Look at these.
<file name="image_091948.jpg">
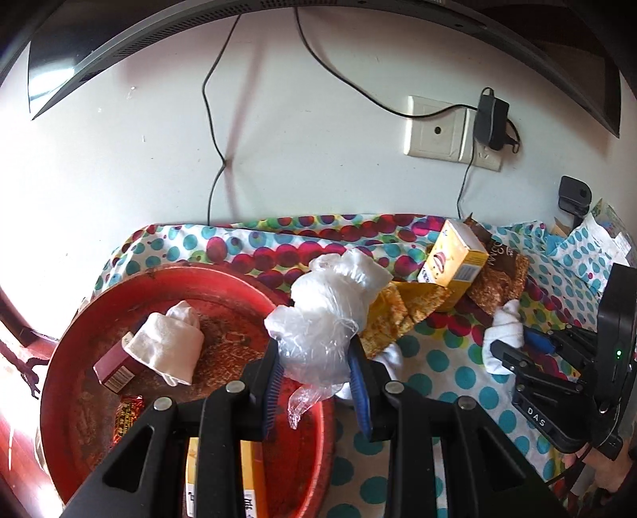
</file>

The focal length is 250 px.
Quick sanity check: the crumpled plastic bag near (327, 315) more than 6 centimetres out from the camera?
Yep.
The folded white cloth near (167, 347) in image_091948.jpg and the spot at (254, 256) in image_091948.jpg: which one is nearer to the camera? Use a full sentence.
Of the folded white cloth near (167, 347) in image_091948.jpg and the spot at (254, 256) in image_091948.jpg, nearest the camera position is the folded white cloth near (167, 347) in image_091948.jpg.
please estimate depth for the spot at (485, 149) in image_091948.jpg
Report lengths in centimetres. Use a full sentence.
From the lens, the spot at (485, 149) in image_091948.jpg is about 26.1 centimetres away.
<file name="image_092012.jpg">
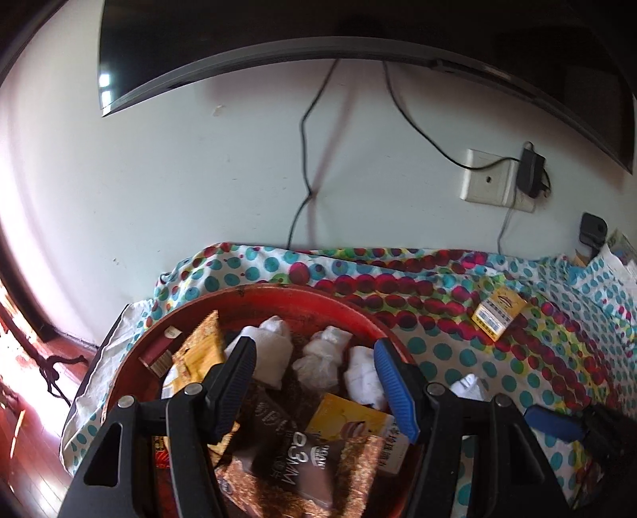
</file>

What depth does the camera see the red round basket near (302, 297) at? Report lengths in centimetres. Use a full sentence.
From the lens, the red round basket near (302, 297) is about 30.0 centimetres away.
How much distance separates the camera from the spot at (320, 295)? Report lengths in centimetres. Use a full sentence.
Along the camera's viewing axis, the spot at (320, 295) is 28.8 centimetres out.
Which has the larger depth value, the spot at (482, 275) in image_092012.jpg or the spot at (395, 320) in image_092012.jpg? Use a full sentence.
Between the spot at (482, 275) in image_092012.jpg and the spot at (395, 320) in image_092012.jpg, the one lying at greater depth is the spot at (482, 275) in image_092012.jpg.
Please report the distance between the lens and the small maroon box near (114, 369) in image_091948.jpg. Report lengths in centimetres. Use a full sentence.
The small maroon box near (114, 369) in image_091948.jpg has a depth from the camera of 16.2 centimetres.
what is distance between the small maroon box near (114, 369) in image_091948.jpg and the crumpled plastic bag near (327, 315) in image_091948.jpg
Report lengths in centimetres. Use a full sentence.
The distance of the small maroon box near (114, 369) in image_091948.jpg from the crumpled plastic bag near (327, 315) in image_091948.jpg is about 21.8 centimetres.
